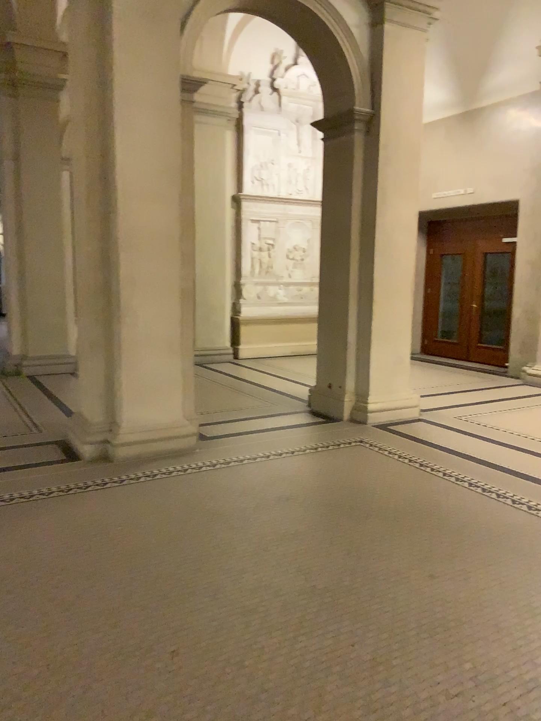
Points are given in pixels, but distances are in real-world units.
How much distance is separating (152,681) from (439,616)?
1.29 m

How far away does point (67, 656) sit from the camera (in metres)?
2.38

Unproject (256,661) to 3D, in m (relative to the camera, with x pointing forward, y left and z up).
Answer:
(2.37, 0.05, -1.22)

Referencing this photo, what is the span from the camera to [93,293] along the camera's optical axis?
195 inches

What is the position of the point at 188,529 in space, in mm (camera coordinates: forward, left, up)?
(3586, 482, -1058)

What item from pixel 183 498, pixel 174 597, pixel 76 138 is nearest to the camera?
pixel 174 597

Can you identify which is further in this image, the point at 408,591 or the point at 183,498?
the point at 183,498

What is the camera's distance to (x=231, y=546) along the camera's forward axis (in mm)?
3367

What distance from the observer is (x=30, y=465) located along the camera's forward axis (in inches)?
183

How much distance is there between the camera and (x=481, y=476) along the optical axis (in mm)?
4539

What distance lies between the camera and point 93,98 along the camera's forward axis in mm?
4727

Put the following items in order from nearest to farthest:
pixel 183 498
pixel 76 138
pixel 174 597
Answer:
1. pixel 174 597
2. pixel 183 498
3. pixel 76 138

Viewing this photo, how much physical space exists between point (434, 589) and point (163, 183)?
357 cm

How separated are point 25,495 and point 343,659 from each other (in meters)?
2.60

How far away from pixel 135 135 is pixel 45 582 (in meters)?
3.35

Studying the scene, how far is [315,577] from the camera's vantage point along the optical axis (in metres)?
3.04

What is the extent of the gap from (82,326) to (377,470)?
2.68m

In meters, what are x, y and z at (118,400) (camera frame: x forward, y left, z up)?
(4.96, 1.25, -0.39)

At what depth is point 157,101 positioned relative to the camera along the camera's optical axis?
15.7 feet

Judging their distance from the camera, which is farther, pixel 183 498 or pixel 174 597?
pixel 183 498

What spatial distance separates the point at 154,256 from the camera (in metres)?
4.89

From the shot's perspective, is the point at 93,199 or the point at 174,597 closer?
the point at 174,597

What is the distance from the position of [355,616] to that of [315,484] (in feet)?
5.60
